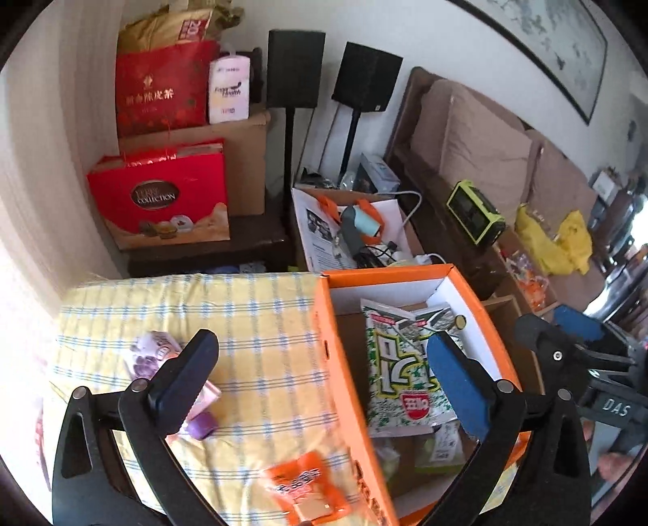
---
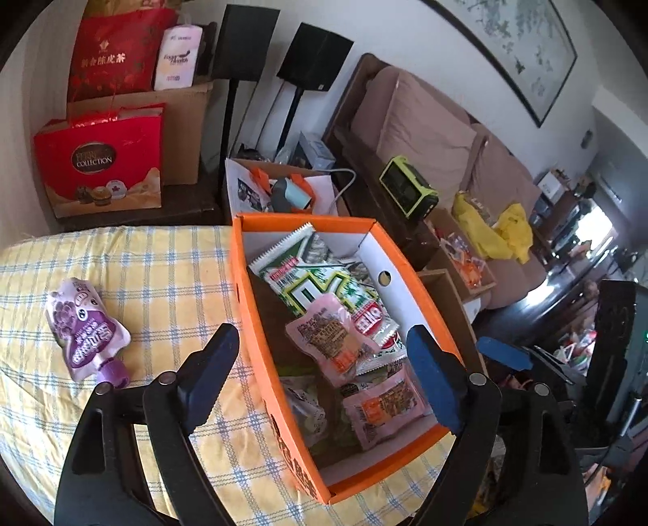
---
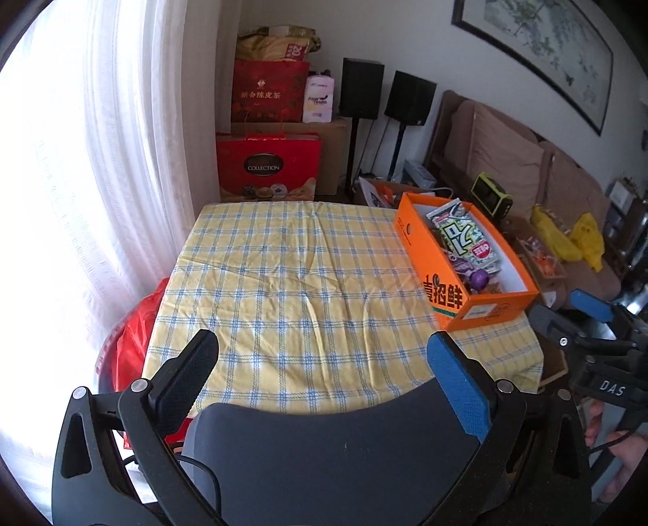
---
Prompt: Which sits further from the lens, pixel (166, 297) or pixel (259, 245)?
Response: pixel (259, 245)

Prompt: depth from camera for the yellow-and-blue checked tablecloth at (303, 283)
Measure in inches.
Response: 13.7 inches

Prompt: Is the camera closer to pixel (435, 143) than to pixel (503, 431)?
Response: nope

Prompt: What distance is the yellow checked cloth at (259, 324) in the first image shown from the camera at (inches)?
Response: 10.7 inches

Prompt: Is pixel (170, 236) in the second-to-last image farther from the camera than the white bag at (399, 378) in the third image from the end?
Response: yep

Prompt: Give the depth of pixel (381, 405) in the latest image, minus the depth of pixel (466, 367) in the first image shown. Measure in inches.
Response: 5.7 inches

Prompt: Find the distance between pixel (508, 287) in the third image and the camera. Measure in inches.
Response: 13.9 inches

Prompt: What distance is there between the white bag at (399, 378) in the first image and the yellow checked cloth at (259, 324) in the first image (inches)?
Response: 6.4 inches

